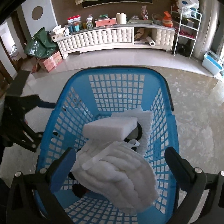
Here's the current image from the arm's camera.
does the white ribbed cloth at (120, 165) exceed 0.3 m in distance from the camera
nope
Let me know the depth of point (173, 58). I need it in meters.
1.121 m
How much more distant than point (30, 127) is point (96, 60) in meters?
0.928 m
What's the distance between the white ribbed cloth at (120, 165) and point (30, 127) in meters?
0.361 m
